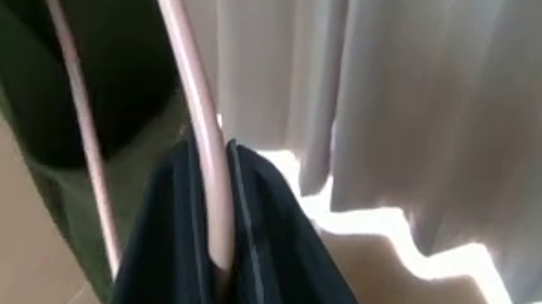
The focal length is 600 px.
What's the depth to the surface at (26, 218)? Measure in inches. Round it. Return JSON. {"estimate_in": 50}
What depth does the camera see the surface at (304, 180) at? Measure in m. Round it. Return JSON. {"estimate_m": 1.26}
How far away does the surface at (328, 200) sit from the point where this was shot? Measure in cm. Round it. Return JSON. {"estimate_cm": 126}
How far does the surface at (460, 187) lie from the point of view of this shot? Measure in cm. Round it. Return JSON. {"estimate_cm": 109}
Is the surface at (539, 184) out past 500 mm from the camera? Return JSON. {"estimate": true}
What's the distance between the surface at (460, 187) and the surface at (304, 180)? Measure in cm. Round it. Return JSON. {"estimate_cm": 30}
